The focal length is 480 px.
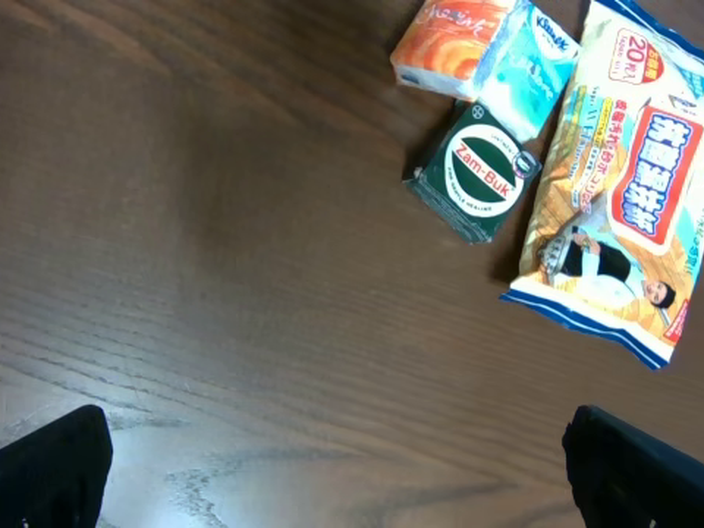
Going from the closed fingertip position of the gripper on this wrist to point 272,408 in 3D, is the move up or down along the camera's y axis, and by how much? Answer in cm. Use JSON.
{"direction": "down", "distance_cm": 5.0}

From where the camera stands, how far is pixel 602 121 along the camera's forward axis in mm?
308

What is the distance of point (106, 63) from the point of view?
0.247m

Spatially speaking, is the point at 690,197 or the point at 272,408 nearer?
the point at 272,408

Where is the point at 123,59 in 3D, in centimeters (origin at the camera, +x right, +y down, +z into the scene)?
(-12.3, -11.0, 25.0)

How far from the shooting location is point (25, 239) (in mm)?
235

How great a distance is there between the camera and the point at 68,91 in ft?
0.792

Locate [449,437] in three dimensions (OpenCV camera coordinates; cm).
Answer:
(6.3, 11.3, 31.1)

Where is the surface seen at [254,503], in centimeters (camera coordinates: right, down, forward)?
(-5.7, 13.9, 27.2)

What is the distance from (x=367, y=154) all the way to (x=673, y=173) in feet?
0.653

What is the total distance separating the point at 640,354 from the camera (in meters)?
0.326

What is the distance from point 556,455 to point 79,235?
337 millimetres

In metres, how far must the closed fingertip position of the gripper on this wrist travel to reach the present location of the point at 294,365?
0.188

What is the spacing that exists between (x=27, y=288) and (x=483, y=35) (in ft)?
0.905

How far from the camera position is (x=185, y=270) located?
26.0 cm

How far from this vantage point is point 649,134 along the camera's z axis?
31.1cm

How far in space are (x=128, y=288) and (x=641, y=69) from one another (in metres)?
0.342

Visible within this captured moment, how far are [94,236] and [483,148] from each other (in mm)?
226

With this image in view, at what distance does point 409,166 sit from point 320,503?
21.4 cm

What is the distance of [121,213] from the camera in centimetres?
24.9

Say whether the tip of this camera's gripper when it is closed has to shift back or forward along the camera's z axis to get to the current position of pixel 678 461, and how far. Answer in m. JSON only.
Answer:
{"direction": "back", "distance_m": 0.025}

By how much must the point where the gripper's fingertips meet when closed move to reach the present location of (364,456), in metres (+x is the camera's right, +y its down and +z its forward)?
(0.012, 0.085, 0.198)

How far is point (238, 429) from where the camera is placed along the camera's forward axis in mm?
269

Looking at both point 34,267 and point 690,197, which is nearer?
point 34,267
